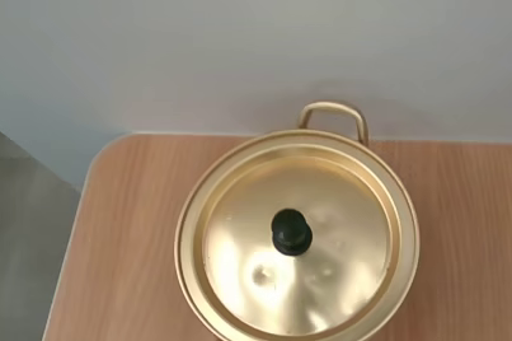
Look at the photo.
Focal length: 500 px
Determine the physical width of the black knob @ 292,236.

About 0.027 metres

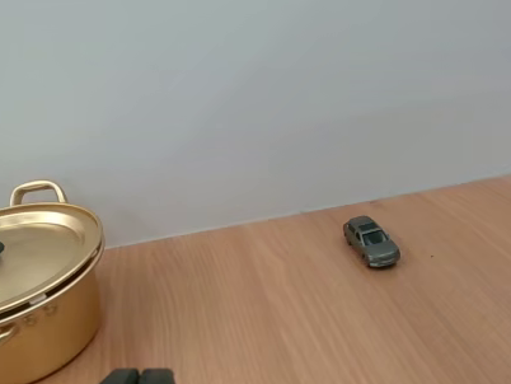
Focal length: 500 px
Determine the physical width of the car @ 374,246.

About 0.028 metres

